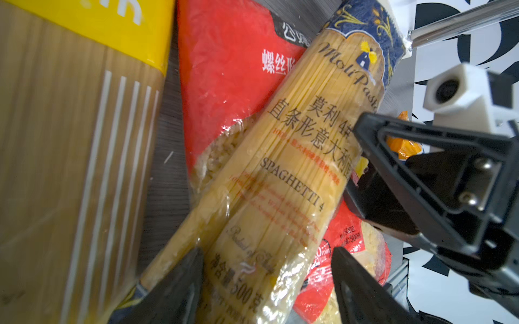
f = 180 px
Prompt: To reach the dark-blue-ended spaghetti pack at pixel (295, 168), how far do I go left or right, up or down, forward or back? [inches] Format: JSON Use signs: + is right and up and forward.
Response: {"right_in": 0.7, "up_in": 1.4, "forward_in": 1.0}

